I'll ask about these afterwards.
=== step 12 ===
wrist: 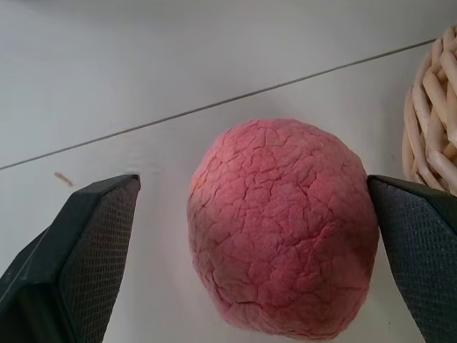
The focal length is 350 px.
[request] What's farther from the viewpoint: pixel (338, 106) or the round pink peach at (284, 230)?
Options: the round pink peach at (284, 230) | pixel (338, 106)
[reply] pixel (338, 106)
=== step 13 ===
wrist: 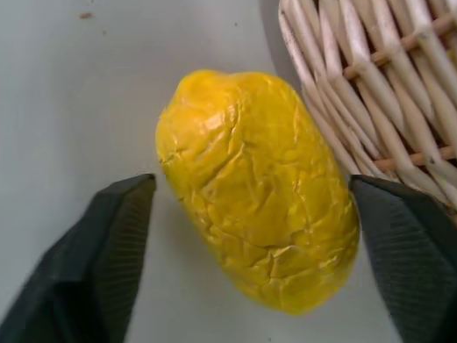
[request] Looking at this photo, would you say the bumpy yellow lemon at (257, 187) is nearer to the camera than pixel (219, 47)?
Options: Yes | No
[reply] Yes
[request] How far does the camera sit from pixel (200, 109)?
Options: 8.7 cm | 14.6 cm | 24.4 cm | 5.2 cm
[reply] 8.7 cm
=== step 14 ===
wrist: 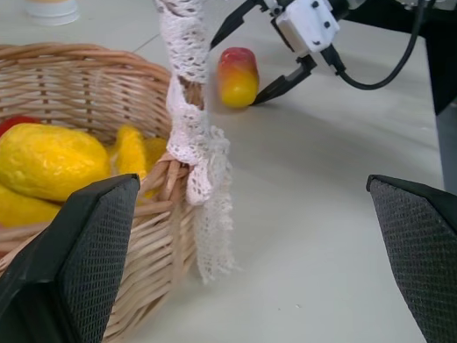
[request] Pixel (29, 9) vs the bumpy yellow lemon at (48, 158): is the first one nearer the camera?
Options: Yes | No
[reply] No
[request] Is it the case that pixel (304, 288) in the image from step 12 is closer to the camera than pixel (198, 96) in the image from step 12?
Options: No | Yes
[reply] Yes
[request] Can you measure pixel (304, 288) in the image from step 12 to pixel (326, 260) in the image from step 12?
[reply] 0.8 cm
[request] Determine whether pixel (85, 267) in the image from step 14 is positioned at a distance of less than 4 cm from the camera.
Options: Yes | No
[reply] No
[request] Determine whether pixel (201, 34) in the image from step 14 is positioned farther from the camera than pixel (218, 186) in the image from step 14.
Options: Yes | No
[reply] No
